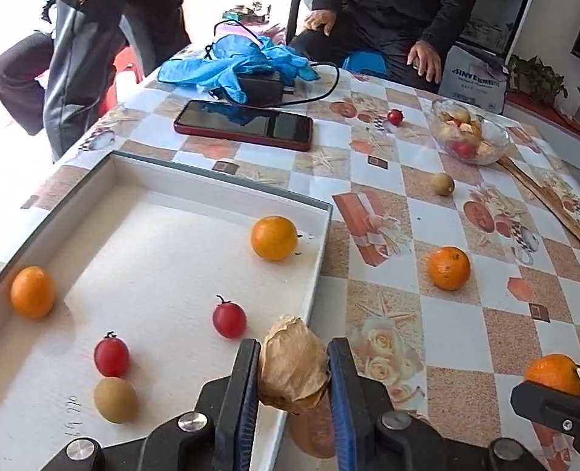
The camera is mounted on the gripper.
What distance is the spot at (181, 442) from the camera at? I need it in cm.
6.9 cm

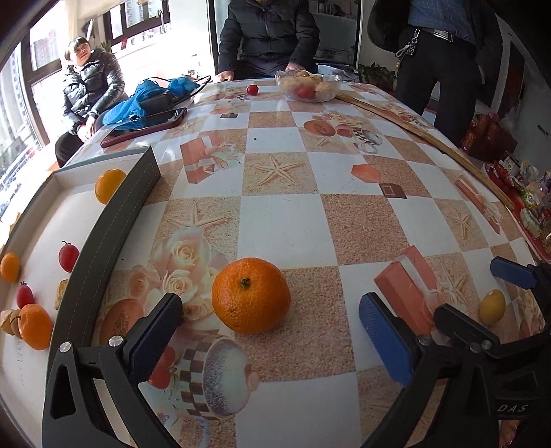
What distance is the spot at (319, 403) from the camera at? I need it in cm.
7.9 cm

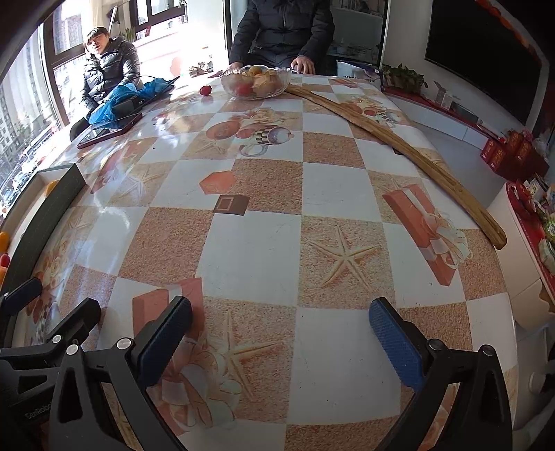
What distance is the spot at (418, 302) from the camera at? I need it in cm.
11.1 cm

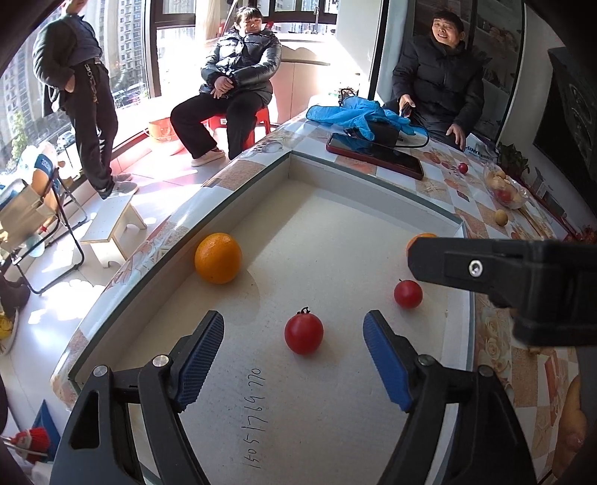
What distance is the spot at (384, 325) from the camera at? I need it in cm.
9.5 cm

